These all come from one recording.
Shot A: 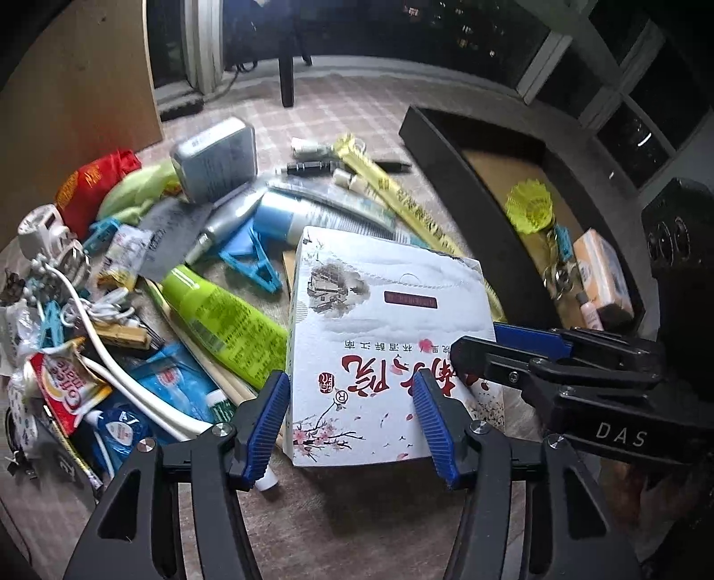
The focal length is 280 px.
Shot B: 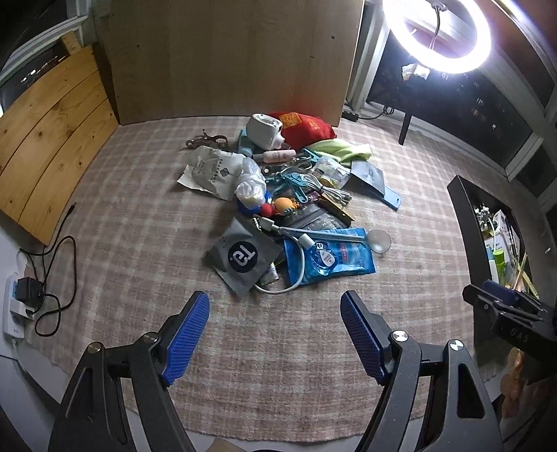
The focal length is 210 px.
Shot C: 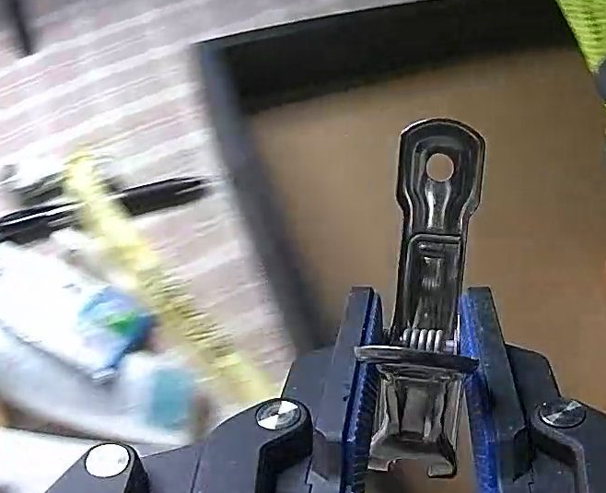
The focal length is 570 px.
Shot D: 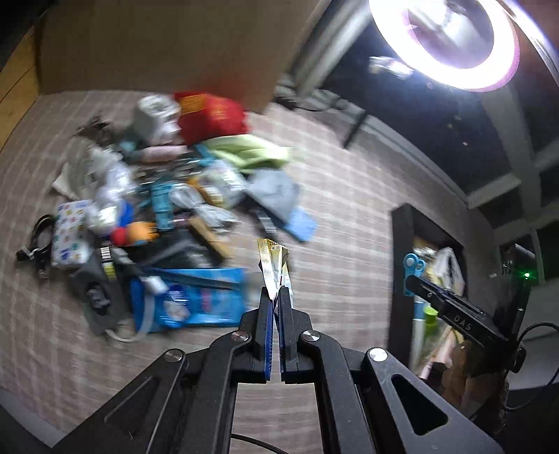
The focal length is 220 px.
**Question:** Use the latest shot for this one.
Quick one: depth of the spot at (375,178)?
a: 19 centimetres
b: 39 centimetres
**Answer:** b

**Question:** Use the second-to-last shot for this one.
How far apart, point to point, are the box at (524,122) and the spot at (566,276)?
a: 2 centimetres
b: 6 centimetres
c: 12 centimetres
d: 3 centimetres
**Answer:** c

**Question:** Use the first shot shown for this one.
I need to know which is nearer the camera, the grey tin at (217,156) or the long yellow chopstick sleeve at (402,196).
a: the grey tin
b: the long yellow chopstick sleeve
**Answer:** a

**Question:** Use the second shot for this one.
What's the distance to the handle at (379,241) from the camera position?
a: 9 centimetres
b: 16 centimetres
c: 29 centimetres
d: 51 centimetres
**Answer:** c

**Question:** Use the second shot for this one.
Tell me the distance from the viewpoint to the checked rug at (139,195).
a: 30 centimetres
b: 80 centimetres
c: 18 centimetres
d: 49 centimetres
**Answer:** a

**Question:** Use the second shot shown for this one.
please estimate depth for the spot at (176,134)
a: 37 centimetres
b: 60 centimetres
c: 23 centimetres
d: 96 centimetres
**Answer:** a

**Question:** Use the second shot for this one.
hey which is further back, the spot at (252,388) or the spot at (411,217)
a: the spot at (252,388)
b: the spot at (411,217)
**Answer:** b

